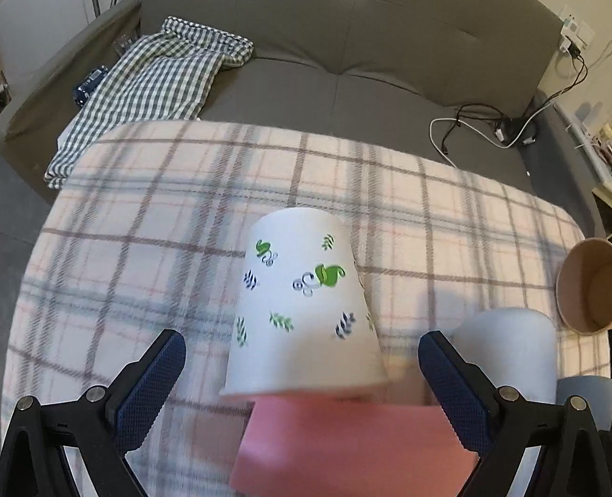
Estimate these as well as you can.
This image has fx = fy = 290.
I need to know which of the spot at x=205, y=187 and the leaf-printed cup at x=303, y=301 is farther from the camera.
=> spot at x=205, y=187
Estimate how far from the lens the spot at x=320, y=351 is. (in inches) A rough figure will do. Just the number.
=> 4
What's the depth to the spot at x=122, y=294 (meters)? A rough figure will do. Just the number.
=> 0.15
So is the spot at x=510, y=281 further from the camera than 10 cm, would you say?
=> Yes.
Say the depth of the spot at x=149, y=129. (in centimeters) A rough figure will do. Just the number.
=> 21
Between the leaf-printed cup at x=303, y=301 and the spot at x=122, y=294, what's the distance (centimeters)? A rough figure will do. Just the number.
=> 12
